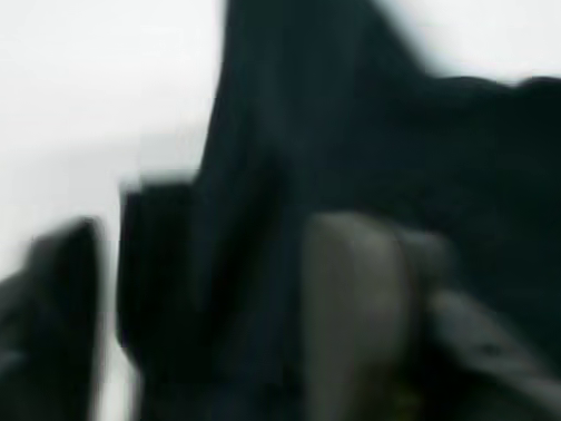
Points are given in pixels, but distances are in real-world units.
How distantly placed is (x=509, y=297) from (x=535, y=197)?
35 mm

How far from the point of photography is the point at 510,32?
25.2 cm

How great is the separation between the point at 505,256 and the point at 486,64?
0.086 meters

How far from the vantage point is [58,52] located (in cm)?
28.8

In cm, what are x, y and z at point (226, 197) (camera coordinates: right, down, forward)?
(-1.9, -0.4, 21.4)

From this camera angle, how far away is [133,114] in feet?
0.878

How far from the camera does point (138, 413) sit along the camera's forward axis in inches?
7.75

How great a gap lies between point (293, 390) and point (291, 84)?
10.9cm

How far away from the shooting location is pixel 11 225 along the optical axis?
256mm

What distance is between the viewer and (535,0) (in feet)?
0.841

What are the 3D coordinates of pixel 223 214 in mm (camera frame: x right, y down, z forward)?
(-20, 2, 212)

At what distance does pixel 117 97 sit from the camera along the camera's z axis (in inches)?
10.74

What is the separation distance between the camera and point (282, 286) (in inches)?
7.92

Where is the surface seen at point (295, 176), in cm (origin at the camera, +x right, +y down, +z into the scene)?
(0.5, -1.1, 21.4)

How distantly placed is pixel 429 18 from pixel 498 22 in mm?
26

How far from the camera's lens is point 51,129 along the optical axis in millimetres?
272
